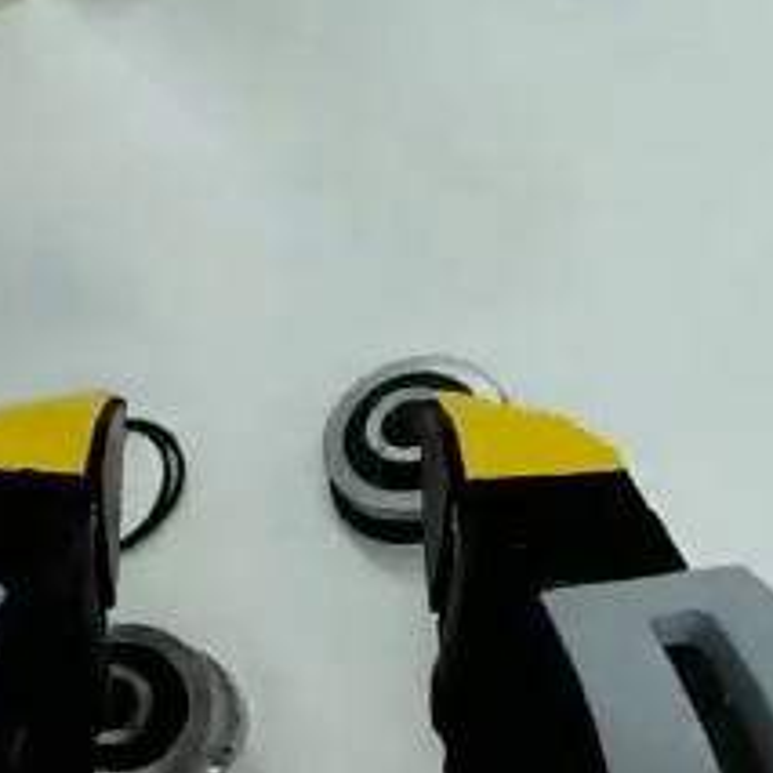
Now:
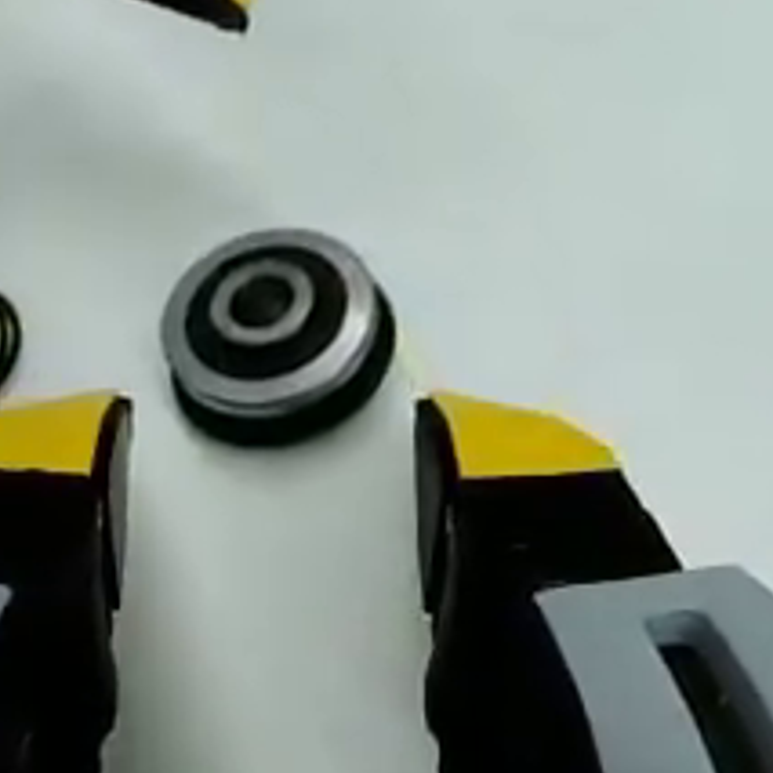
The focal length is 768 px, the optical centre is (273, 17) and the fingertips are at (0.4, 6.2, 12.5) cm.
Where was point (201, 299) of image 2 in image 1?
[357, 418]
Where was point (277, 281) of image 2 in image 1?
[419, 403]
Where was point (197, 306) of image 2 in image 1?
[354, 424]
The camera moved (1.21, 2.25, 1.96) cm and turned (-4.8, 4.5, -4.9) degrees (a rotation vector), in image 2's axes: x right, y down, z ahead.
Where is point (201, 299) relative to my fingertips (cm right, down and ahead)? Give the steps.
In image 1: (357, 418)
Lens distortion: too large to triangulate
Depth by eye ≈ 14.1 cm
Right of the camera ≈ -1.4 cm
Down from the camera ≈ 5.4 cm
From the fingertips = (right, down, depth) − fingertips = (-1.4, 5.4, 14.1) − (0.4, 6.2, 12.5) = (-1.8, -0.8, 1.6) cm
Would the fingertips close on that exact spot? no
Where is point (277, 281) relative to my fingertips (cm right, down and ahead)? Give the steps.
In image 1: (419, 403)
Lens distortion: too large to triangulate
Depth by eye ≈ 13.9 cm
Right of the camera ≈ 0.1 cm
Down from the camera ≈ 5.0 cm
From the fingertips = (right, down, depth) − fingertips = (0.1, 5.0, 13.9) − (0.4, 6.2, 12.5) = (-0.3, -1.2, 1.4) cm
Would the fingertips close on that exact spot? maybe
